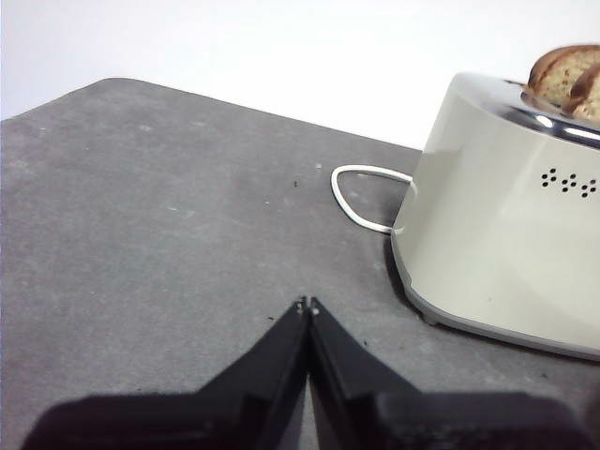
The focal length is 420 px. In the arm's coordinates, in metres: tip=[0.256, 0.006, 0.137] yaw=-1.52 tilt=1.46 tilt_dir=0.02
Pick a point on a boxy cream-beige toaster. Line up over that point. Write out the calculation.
Boxy cream-beige toaster: at (494, 232)
Spot straight below the gripper: below the image
Offset right in the image ≈ 0.138 m
Offset up in the image ≈ 0.154 m
Image right, in the arm's axes = (cos(yaw), sin(yaw)) = (cos(-1.52), sin(-1.52)) = (0.051, -0.999)
Image up, in the arm's axes = (-sin(yaw), cos(yaw)) = (0.999, 0.051)
Move = offset right * image right + offset up * image up = 0.138 * (0.051, -0.999) + 0.154 * (0.999, 0.051) = (0.161, -0.130) m
Goal = tip + move = (0.256, 0.006) + (0.161, -0.130) = (0.417, -0.124) m
Length of the move = sqrt(0.161^2 + (-0.130)^2) = 0.207 m
Already lined up (within 0.02 m)? 0.207 >= 0.02, so no
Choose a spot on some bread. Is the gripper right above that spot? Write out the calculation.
Bread: at (555, 72)
Spot straight below the gripper: below the image
Offset right in the image ≈ 0.178 m
Offset up in the image ≈ 0.246 m
Image right, in the arm's axes = (cos(yaw), sin(yaw)) = (cos(-1.52), sin(-1.52)) = (0.051, -0.999)
Image up, in the arm's axes = (-sin(yaw), cos(yaw)) = (0.999, 0.051)
Move = offset right * image right + offset up * image up = 0.178 * (0.051, -0.999) + 0.246 * (0.999, 0.051) = (0.255, -0.165) m
Goal = tip + move = (0.256, 0.006) + (0.255, -0.165) = (0.511, -0.159) m
Length of the move = sqrt(0.255^2 + (-0.165)^2) = 0.304 m
Lined up (within 0.02 m)? 0.304 >= 0.02, so no
